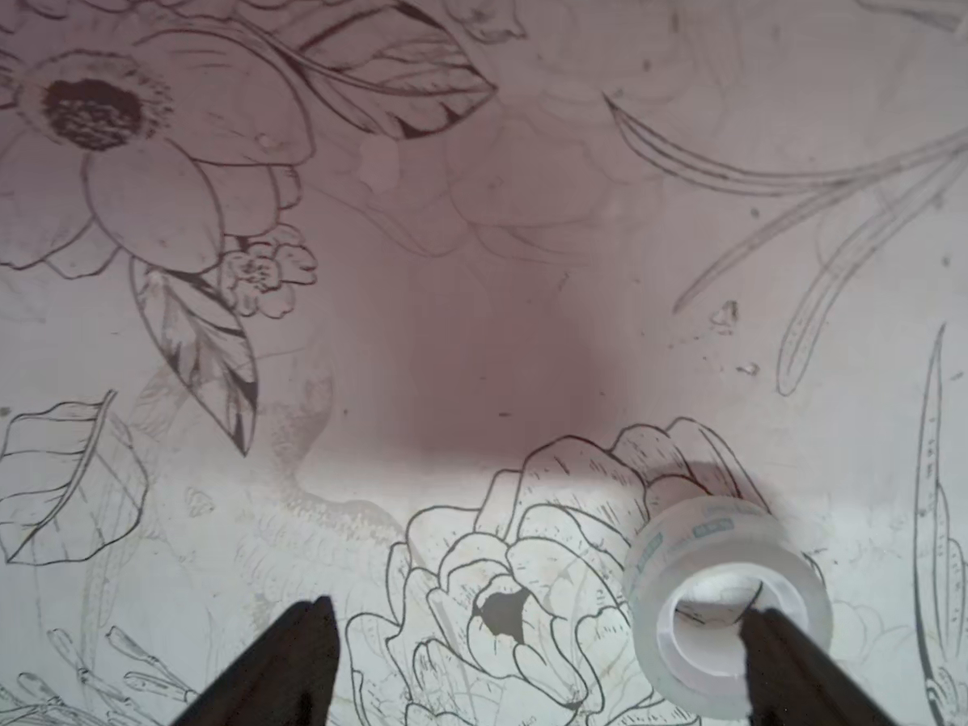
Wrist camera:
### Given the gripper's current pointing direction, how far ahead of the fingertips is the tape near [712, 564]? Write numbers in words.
one inch

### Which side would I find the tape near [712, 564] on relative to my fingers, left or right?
right

